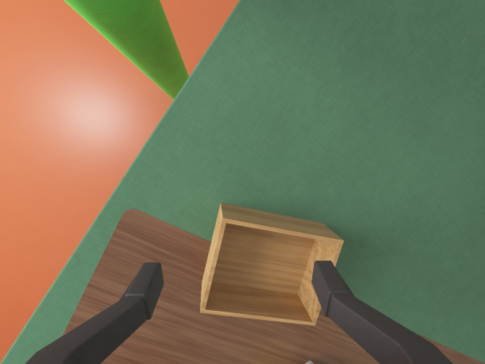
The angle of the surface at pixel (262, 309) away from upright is 0 degrees.
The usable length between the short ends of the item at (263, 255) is 10.3 centimetres.
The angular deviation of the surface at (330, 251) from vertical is 0 degrees.
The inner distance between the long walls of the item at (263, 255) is 8.1 centimetres.
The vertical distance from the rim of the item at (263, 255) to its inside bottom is 3.9 centimetres.
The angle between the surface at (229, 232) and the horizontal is 0 degrees.
